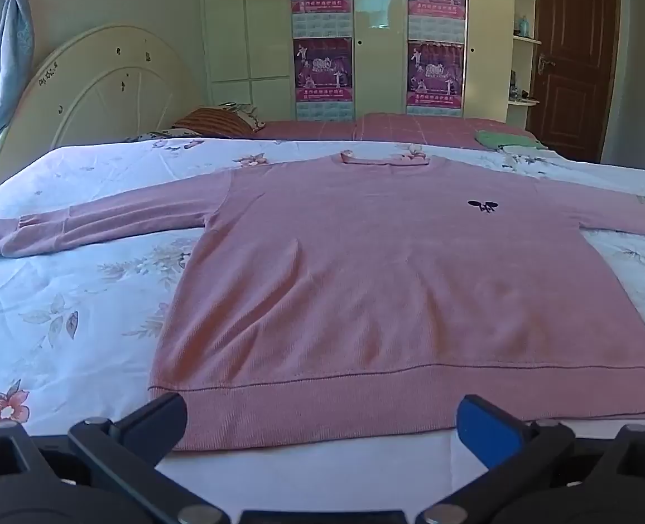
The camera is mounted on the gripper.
lens-to-pink long-sleeved sweater @ (380,288) distance (inches): 15.8
floral bedsheet pixel: (44,311)
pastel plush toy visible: No
